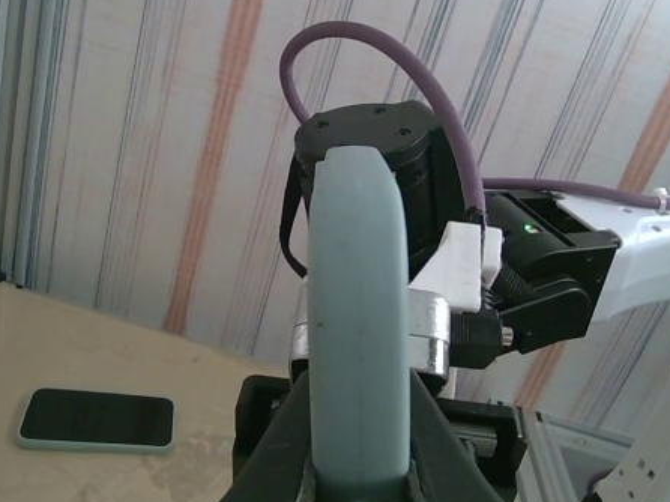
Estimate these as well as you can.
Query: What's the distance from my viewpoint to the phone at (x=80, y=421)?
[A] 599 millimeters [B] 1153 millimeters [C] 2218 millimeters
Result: [A]
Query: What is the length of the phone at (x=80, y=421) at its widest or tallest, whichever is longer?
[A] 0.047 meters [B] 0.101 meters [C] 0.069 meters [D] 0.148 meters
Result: [D]
